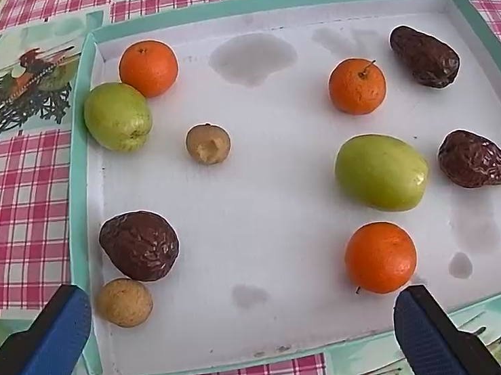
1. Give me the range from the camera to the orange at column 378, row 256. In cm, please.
18 centimetres
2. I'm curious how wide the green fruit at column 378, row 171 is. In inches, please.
2 inches
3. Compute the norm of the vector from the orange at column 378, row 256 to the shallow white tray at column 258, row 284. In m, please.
0.06 metres
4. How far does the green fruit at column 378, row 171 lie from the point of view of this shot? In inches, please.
8 inches
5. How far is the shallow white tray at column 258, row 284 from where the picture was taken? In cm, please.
21 centimetres
